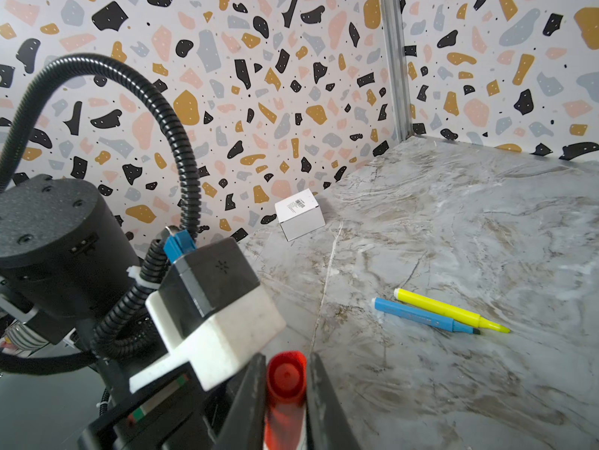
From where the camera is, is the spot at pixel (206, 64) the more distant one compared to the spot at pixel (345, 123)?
no
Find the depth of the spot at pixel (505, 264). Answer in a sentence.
The spot at pixel (505, 264) has a depth from the camera of 14.0 inches.
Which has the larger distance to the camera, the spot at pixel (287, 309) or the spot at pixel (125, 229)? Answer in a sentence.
Of the spot at pixel (287, 309) and the spot at pixel (125, 229), the more distant from the viewpoint is the spot at pixel (125, 229).
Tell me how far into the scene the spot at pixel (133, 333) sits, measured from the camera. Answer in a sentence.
In this image, the depth of the spot at pixel (133, 333) is roughly 5.8 inches.
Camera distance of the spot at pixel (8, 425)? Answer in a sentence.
The camera depth at the spot at pixel (8, 425) is 16.8 inches.
